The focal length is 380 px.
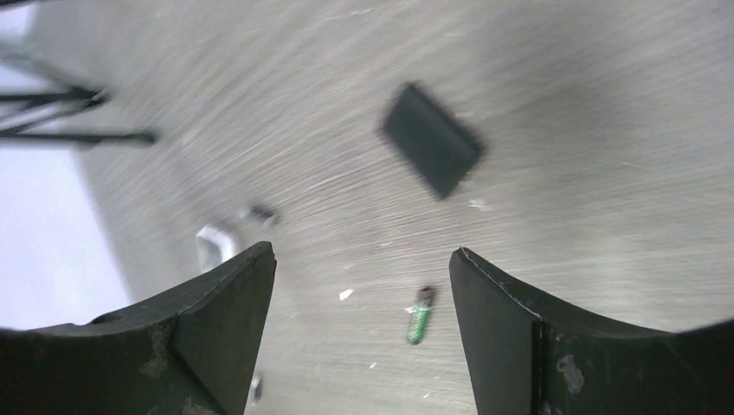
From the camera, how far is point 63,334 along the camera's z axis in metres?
0.046

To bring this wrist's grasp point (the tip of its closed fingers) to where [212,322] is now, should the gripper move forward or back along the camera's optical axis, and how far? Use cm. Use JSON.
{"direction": "back", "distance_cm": 6.0}

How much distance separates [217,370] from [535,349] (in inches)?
2.94

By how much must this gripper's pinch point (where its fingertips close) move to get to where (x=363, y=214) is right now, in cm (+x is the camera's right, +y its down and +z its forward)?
(-0.1, -1.3, 11.5)

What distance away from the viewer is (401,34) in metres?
0.209

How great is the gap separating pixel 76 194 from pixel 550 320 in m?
0.870

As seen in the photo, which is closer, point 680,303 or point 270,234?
point 680,303

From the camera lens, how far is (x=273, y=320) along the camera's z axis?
37.9cm

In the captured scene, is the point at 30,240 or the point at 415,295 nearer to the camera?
the point at 415,295

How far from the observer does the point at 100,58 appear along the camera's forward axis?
47.0cm

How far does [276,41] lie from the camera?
0.270 meters

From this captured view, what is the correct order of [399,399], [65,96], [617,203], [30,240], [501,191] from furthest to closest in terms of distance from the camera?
[30,240] > [65,96] > [399,399] > [501,191] > [617,203]

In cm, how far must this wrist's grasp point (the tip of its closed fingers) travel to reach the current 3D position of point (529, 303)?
7.6

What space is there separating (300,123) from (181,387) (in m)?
0.226

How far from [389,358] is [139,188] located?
418mm

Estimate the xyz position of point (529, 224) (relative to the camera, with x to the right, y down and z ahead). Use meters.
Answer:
(0.083, 0.008, 0.194)

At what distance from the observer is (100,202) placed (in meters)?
0.630

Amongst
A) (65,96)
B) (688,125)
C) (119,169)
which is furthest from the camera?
(119,169)

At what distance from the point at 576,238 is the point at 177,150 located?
39.2 centimetres

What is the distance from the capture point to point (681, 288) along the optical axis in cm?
16.0

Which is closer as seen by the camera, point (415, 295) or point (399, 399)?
point (415, 295)

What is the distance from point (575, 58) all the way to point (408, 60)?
0.086 meters

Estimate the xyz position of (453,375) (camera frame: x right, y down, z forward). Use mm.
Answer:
(57, 114, 253)

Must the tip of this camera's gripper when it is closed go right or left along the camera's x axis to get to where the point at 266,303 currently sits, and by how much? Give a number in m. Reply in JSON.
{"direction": "left", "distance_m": 0.035}

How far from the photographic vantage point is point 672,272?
0.161 m

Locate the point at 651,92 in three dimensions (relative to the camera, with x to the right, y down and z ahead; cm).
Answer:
(11.3, -4.7, 14.9)

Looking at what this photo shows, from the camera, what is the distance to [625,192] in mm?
164
